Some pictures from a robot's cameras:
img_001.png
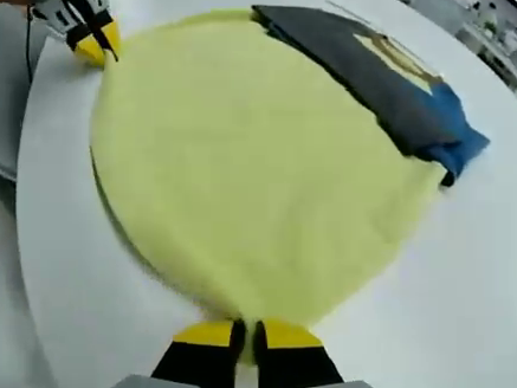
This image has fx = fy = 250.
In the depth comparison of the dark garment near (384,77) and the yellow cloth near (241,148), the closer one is the yellow cloth.
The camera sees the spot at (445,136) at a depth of 19.6 centimeters.
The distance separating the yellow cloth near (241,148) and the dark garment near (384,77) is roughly 20.2 centimeters.
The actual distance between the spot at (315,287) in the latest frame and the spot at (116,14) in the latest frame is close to 50.6 centimeters.
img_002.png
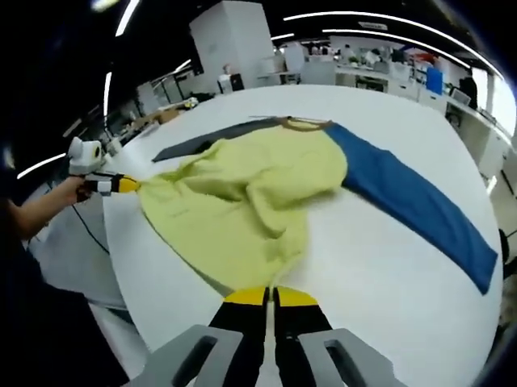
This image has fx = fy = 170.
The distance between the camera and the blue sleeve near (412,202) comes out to 17.5 centimeters.
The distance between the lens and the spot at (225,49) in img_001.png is 23.8 centimeters.
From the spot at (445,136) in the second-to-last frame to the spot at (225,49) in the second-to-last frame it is 24.6 centimeters.
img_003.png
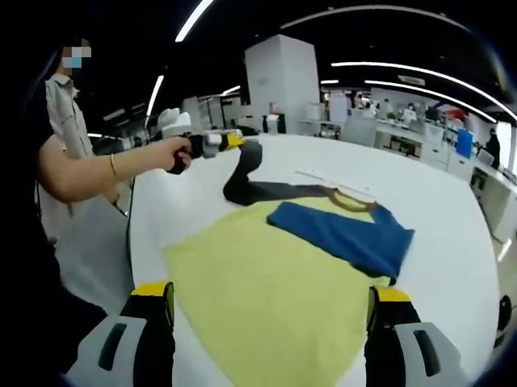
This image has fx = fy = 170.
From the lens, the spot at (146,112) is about 373.4 centimeters away.
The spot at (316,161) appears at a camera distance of 67.1 centimeters.
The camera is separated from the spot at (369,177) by 50.5 centimeters.
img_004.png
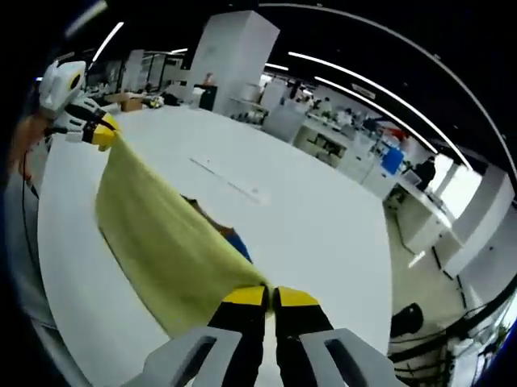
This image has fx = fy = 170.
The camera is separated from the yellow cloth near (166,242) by 14.7 centimeters.
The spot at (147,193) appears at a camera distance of 15.3 centimeters.
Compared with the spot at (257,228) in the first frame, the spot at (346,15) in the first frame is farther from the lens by 23.0 centimeters.
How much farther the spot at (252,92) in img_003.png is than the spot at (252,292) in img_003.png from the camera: 268.5 centimeters.
